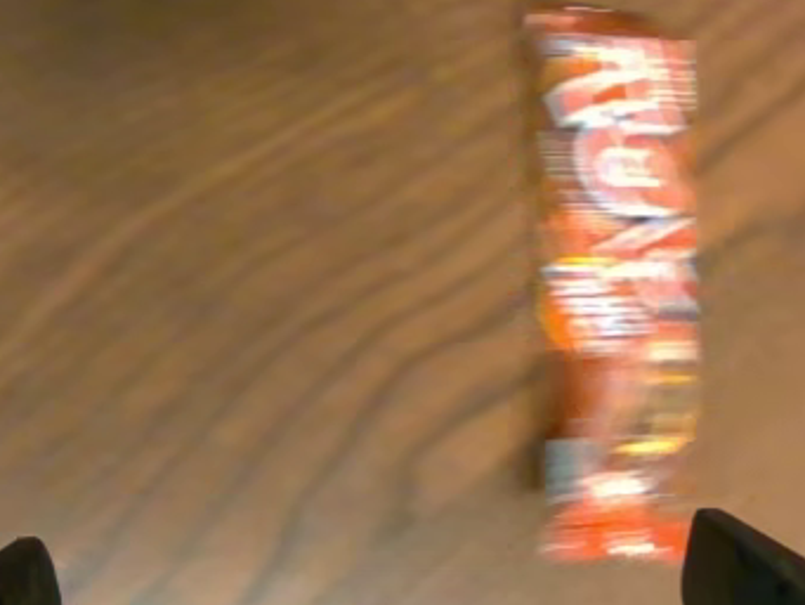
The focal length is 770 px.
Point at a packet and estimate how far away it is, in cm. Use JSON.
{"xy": [617, 93], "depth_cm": 26.2}
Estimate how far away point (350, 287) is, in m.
0.235
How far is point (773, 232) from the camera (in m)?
0.282
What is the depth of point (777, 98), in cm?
28.4
